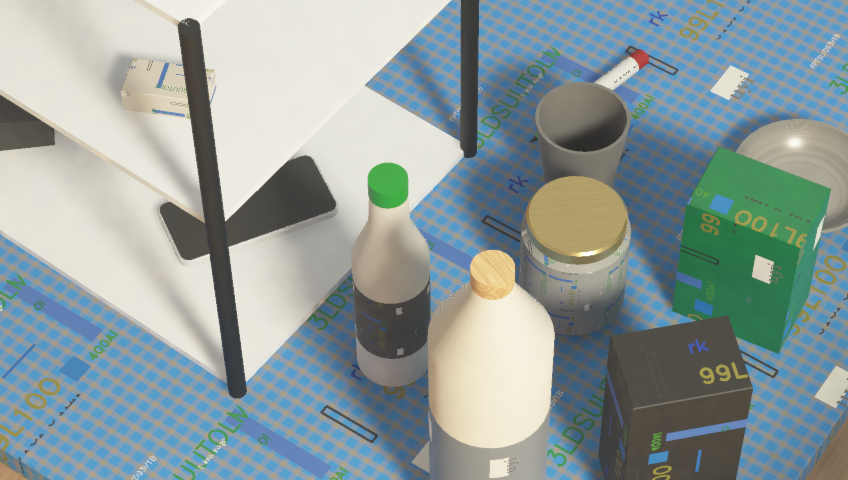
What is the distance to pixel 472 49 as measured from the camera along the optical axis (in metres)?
1.884

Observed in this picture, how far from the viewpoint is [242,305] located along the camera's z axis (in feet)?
6.217

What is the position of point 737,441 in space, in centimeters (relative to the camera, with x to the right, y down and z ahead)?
(23.2, 14.9, 170.8)

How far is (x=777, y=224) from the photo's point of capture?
5.796ft

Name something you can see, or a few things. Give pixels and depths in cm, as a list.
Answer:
- box [159,88]: 172.6 cm
- cup [581,130]: 195.7 cm

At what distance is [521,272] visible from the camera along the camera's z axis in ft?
6.117

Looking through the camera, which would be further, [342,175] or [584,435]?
[342,175]

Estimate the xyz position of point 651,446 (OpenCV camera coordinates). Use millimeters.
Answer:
(166, 151, 1688)

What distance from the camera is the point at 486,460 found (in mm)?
1651

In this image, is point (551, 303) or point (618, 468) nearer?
point (618, 468)

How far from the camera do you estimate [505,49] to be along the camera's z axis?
207.0 cm

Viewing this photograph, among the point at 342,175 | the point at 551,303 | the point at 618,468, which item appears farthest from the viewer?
the point at 342,175

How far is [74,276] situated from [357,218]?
0.241m

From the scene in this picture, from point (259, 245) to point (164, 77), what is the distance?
24.3 centimetres

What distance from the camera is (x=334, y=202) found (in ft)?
6.391

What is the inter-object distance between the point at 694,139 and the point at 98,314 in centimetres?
53.5

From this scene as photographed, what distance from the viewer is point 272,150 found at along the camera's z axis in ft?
5.638

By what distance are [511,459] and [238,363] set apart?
10.54 inches
